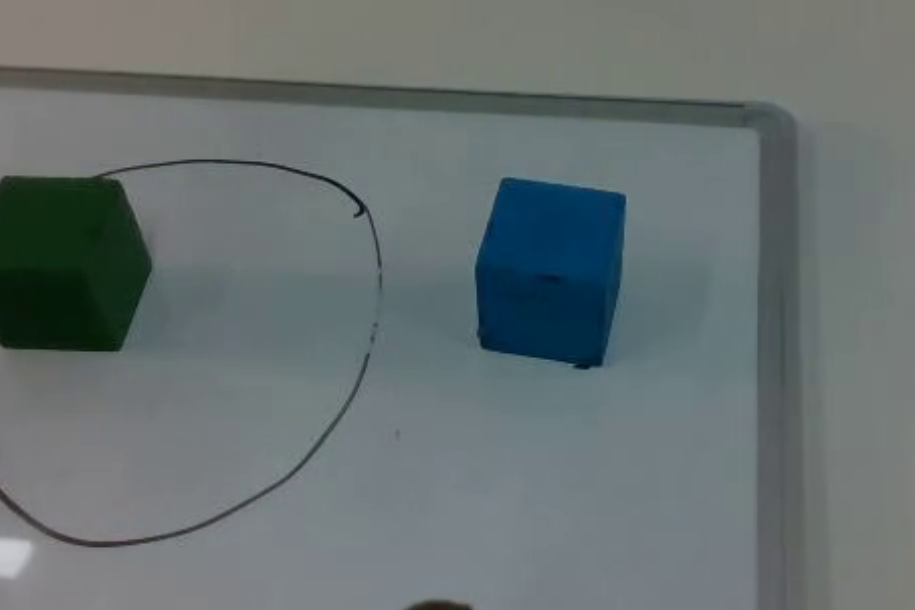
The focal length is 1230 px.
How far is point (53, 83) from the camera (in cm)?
61.1
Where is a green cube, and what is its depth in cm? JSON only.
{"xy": [55, 261], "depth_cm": 45.5}
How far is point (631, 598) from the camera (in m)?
0.412
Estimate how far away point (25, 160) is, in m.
0.572
